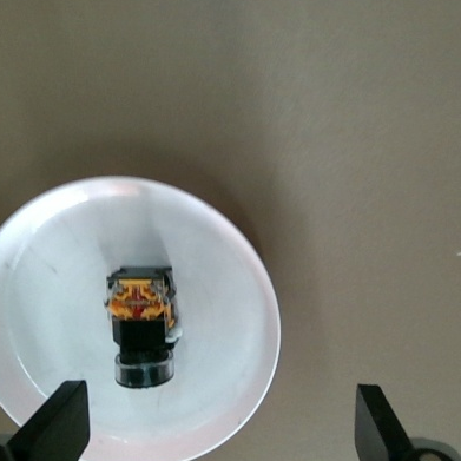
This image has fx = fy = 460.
Fingertips to the plate at pixel column 39, row 324: how far (cm)? No need to be exact. 17
